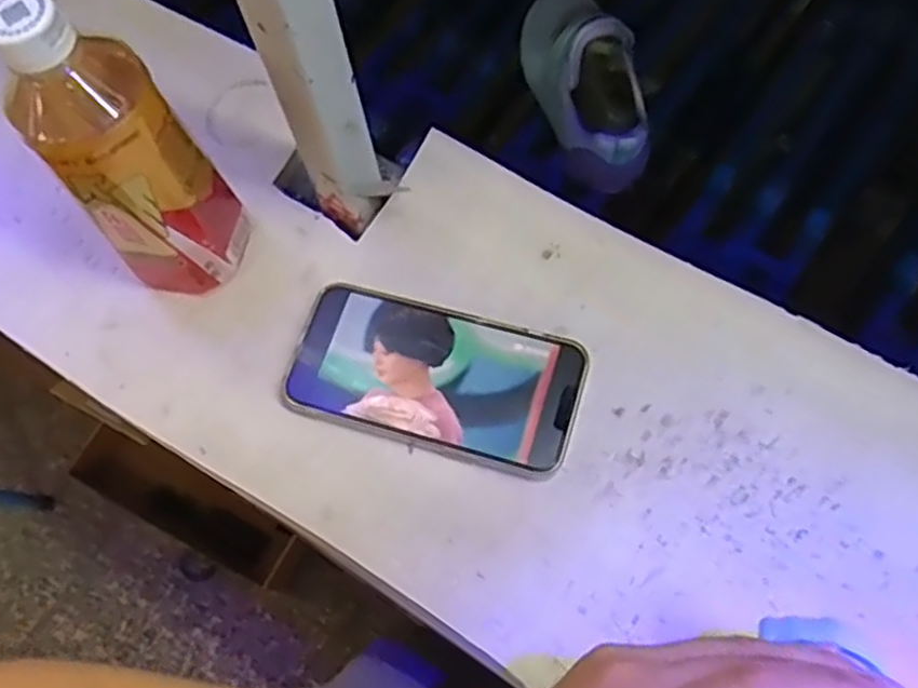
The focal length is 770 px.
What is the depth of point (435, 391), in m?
0.43
